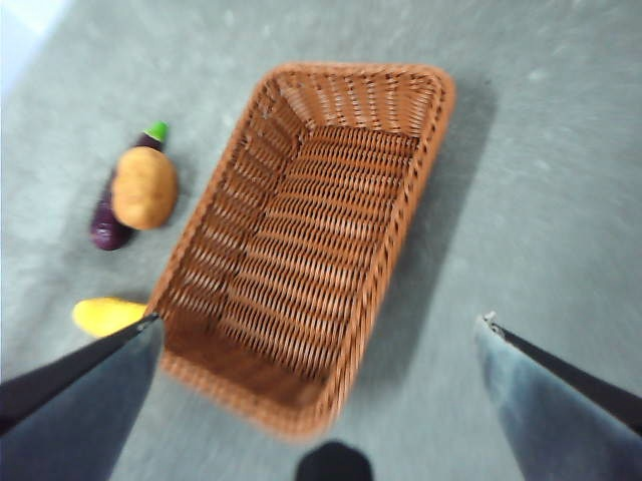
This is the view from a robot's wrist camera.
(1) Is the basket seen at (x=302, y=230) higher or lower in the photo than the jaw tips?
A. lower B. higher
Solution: B
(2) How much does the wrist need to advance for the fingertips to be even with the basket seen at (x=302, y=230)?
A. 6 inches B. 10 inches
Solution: B
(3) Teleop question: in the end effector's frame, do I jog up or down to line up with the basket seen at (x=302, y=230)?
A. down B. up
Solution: A
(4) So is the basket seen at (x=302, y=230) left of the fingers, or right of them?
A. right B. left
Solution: B
